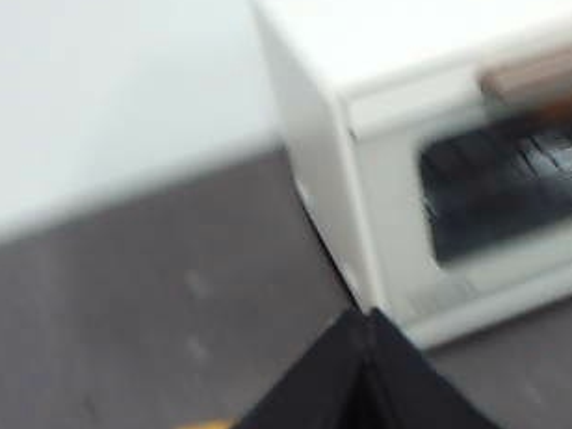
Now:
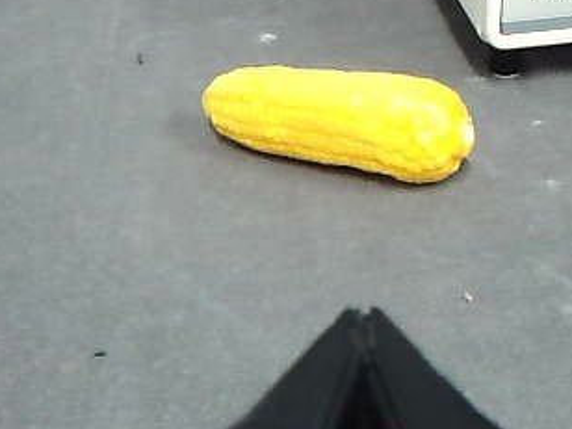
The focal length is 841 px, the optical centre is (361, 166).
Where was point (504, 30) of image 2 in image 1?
hidden
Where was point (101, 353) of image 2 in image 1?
out of view
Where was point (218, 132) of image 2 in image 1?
out of view
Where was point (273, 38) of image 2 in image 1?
[202, 348]
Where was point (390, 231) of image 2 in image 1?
out of view
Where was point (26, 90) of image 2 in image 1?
out of view
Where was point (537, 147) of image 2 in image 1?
out of view
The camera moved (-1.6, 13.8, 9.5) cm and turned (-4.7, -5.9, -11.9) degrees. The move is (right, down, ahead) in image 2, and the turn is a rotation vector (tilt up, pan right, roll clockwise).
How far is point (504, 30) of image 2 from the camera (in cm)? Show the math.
Same point in image 1: hidden, so can't triangulate
Depth by eye ≈ 42.7 cm
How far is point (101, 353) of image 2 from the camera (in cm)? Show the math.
Same point in image 1: out of view, so can't triangulate
Depth by eye ≈ 29.6 cm
